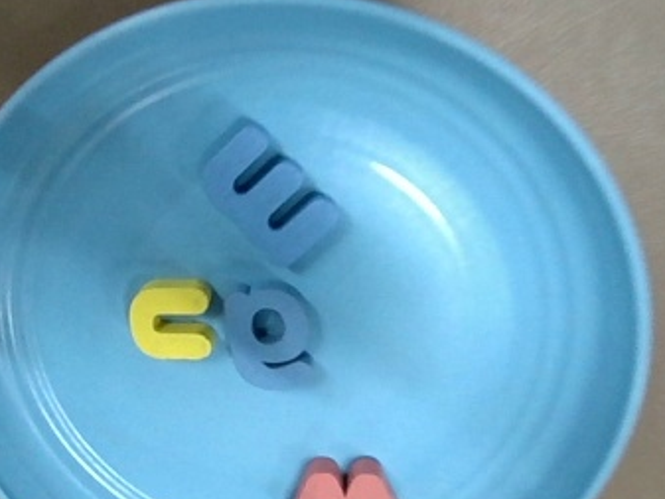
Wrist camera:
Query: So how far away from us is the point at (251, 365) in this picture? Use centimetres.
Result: 22.6
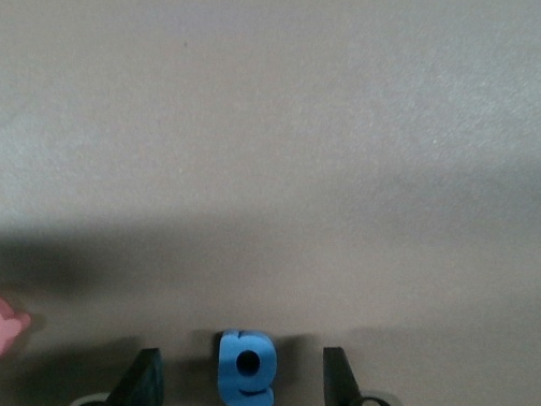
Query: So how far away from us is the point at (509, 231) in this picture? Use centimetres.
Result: 17.1
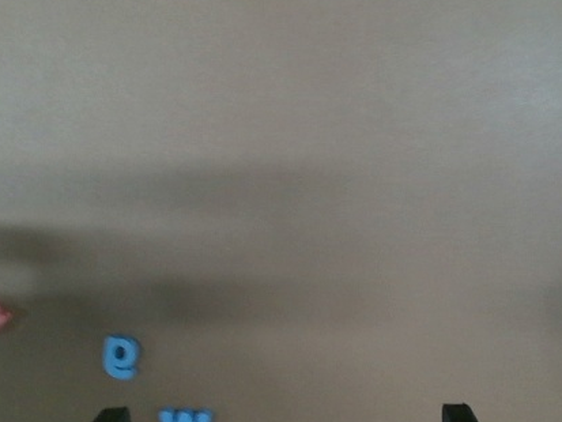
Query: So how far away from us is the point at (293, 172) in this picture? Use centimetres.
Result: 37.9
